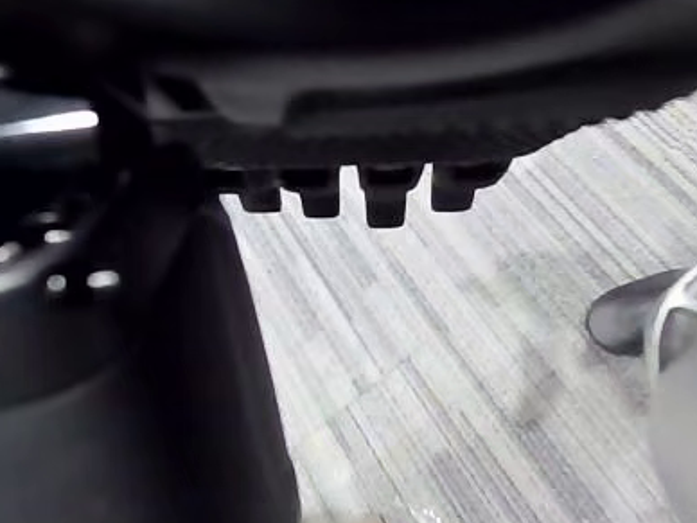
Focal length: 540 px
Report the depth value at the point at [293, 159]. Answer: 0.072 metres
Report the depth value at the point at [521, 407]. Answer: 0.613 metres
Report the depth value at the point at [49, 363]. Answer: 0.045 metres
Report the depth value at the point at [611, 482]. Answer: 0.577 metres
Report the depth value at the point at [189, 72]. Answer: 0.051 metres
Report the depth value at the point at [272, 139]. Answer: 0.063 metres
